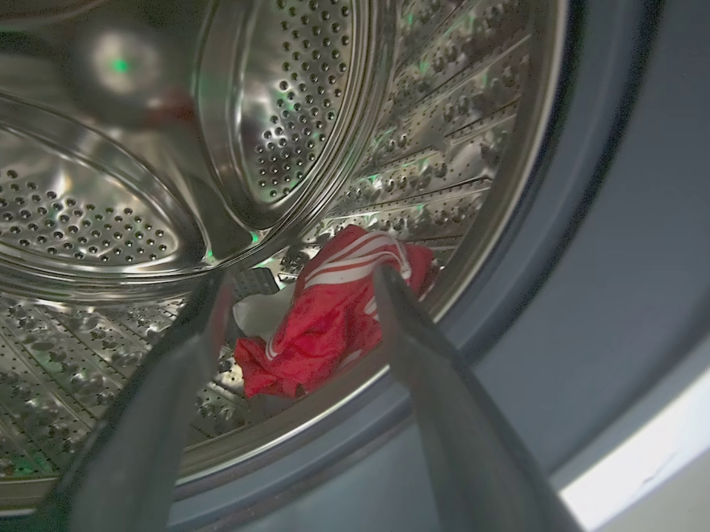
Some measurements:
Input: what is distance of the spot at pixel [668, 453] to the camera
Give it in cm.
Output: It's 19.9 cm away.
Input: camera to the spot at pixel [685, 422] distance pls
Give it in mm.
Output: Estimated at 193 mm.
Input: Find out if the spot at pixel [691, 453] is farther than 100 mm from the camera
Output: yes
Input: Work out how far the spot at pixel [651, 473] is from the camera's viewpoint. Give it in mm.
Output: It's about 205 mm away.
